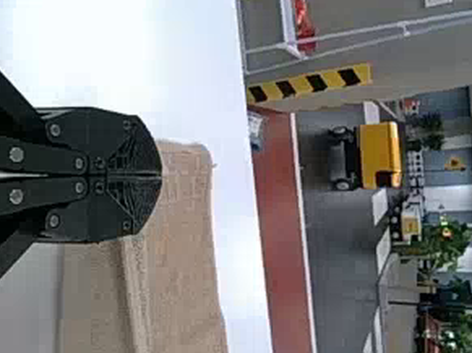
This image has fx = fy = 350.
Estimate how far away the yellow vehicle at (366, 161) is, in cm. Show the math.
True span: about 72.7 cm
Endpoints: (364, 124), (368, 189)
Apparent span = sqrt((368 - 364)^2 + (189 - 124)^2) = 65 px
Distance = focal length * true span / apparent span = 350 * 72.7 / 65 = 391.5 cm
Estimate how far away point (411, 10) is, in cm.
177.2
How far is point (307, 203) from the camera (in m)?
3.264
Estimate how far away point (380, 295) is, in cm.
626.5
